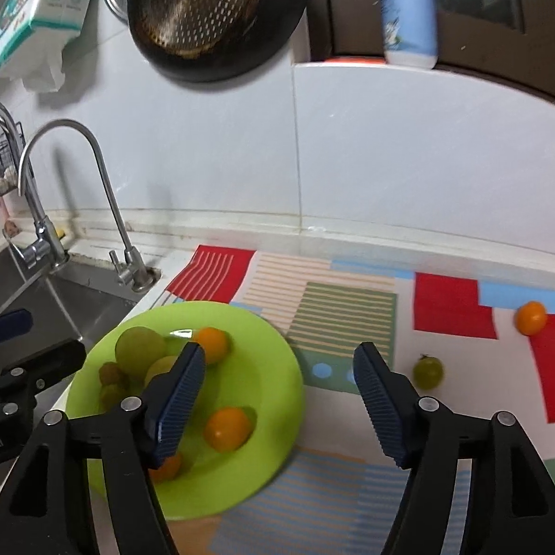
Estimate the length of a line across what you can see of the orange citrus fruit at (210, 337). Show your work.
Real size: about 3.3 cm
Opposite edges: (203, 327), (223, 358)
Size in pixels = sqrt((223 - 203)^2 + (358 - 327)^2) = 37 px
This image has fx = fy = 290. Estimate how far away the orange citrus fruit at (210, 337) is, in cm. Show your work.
Depth = focal length * real size / size in pixels = 290 * 3.3 / 37 = 25.9 cm
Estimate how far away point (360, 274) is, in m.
0.339
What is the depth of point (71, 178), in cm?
46.3
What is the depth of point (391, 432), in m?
0.071
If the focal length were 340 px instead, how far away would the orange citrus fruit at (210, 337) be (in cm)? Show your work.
Depth = focal length * real size / size in pixels = 340 * 3.3 / 37 = 30.3 cm
